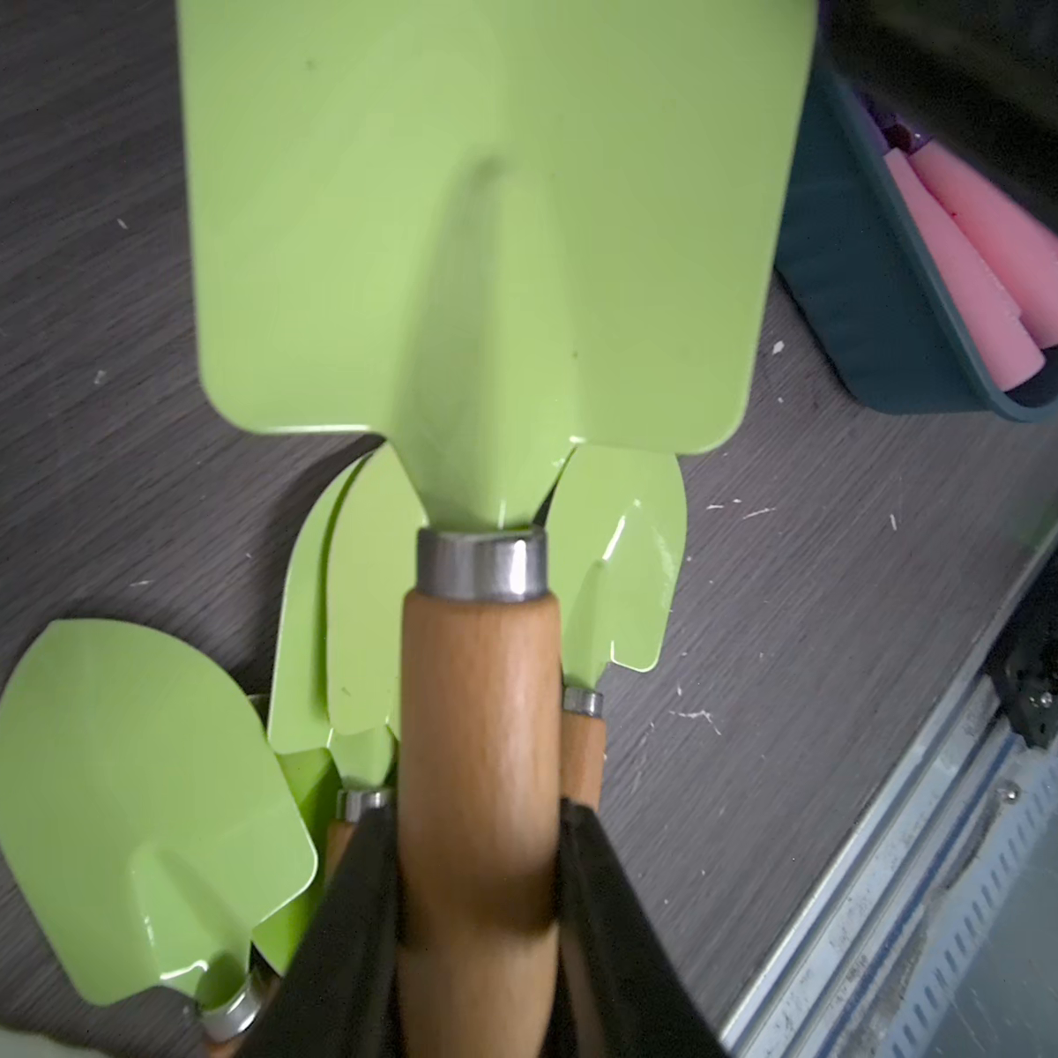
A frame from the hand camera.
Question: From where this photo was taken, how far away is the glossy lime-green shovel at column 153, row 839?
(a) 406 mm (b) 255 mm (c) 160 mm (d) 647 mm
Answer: (c)

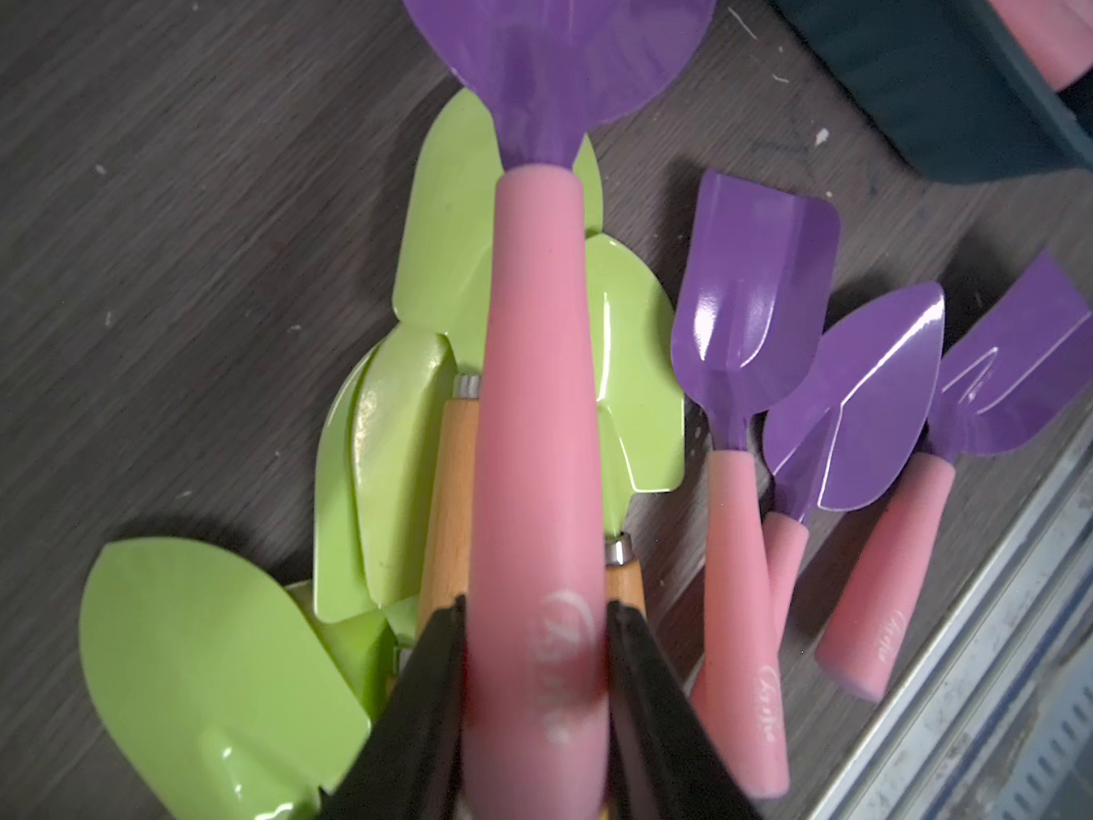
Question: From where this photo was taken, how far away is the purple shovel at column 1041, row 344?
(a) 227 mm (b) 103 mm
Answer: (a)

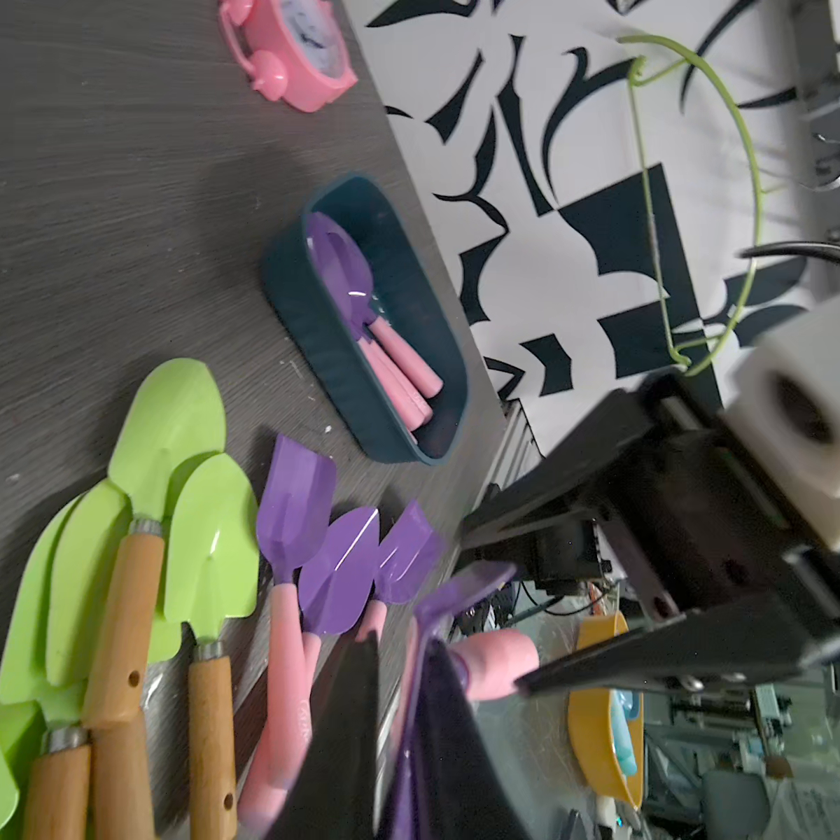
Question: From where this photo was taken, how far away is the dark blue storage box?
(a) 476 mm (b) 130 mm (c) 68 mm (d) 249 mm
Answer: (a)

